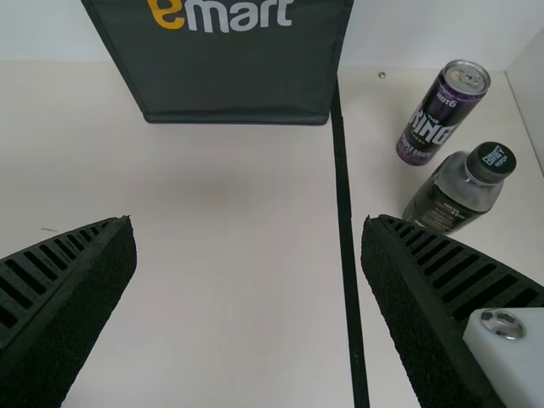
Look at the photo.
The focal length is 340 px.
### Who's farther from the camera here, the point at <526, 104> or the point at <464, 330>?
point at <526, 104>

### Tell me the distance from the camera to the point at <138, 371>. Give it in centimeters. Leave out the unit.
38.2

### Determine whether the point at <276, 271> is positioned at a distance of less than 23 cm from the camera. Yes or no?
no

